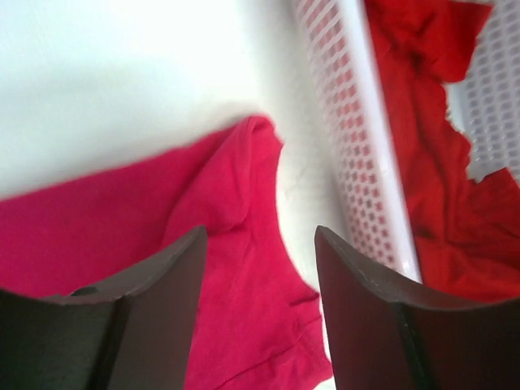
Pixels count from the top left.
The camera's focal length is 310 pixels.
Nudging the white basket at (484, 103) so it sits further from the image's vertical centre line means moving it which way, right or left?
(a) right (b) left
(a) right
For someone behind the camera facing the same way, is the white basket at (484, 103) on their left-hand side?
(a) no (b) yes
(a) no
